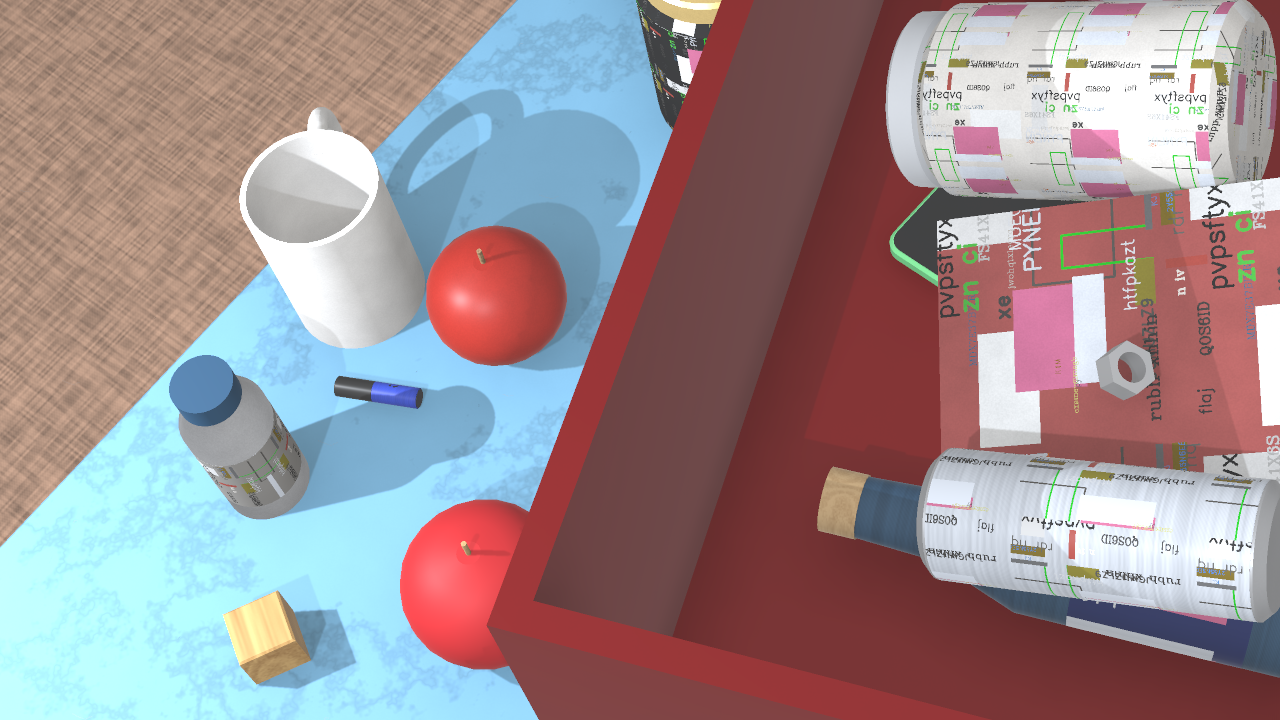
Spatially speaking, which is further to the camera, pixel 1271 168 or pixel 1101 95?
pixel 1271 168

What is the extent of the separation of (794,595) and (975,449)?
0.136 metres

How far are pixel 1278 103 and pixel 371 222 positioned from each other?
46.0 cm

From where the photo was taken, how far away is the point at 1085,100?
0.836m

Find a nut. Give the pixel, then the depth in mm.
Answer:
(1136, 365), 813 mm

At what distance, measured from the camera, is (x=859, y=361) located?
0.988 m

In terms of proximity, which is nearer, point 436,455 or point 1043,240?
point 1043,240

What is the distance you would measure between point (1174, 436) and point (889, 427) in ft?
0.616

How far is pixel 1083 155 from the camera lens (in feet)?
2.772

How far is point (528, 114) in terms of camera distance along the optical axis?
109.2cm

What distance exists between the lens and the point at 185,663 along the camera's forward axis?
0.963 meters

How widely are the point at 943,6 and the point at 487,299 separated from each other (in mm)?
308

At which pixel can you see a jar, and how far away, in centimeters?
(1082, 98), 83.6 centimeters

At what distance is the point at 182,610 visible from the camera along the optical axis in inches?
38.47

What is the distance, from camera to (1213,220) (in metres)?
0.821

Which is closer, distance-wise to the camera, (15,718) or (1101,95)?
(1101,95)

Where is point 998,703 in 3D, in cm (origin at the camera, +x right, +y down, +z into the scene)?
(15.8, 15.2, 89.6)

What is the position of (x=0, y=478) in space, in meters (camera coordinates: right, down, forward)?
(-0.625, 0.116, 1.982)

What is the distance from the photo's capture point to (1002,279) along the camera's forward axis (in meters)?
0.853
